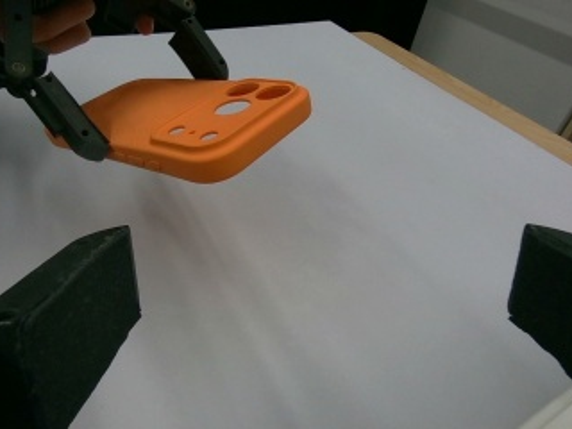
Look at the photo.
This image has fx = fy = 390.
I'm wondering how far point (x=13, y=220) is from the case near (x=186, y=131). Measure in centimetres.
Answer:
18.0 centimetres
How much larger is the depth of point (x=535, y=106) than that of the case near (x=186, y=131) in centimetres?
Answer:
120.7 centimetres
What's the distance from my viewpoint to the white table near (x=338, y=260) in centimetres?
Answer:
26.3 centimetres
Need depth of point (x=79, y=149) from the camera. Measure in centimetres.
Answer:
17.3 centimetres
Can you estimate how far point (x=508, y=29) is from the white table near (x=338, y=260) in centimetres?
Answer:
150.5 centimetres
